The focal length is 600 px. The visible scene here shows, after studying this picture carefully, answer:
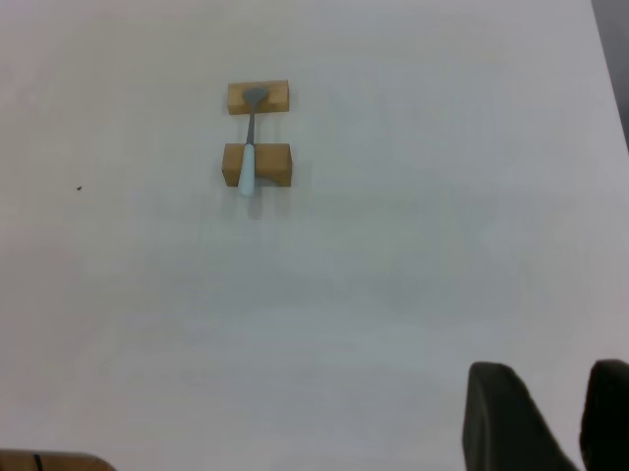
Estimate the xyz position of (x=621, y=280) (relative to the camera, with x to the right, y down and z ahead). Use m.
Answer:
(0.257, 0.033, 0.497)

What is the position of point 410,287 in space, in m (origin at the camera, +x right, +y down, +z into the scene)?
(0.085, 0.040, 0.503)

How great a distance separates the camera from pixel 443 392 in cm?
46.0

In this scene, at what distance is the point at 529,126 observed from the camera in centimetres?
57.8

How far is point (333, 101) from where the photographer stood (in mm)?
606

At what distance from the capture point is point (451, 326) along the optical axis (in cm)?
48.5

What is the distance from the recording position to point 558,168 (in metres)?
0.553

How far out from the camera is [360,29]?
0.652 m

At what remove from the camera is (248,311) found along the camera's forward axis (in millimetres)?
500

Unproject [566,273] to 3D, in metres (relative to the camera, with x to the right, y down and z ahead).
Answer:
(0.214, 0.027, 0.502)

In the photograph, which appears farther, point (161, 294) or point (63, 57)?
point (63, 57)

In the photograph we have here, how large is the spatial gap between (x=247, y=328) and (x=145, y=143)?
22.4cm

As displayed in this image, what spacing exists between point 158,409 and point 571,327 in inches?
13.02

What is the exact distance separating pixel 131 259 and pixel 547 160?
0.390 meters

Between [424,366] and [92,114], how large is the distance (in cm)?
41.1

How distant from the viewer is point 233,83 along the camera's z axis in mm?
613

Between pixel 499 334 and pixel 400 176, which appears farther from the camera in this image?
pixel 400 176

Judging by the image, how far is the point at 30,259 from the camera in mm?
536

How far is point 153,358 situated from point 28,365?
0.102 meters

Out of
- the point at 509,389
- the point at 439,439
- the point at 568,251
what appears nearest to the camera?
the point at 509,389

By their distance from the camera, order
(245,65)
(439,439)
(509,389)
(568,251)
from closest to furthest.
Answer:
(509,389)
(439,439)
(568,251)
(245,65)

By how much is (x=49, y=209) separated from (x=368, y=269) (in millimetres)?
301

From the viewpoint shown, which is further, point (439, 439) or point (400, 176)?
point (400, 176)
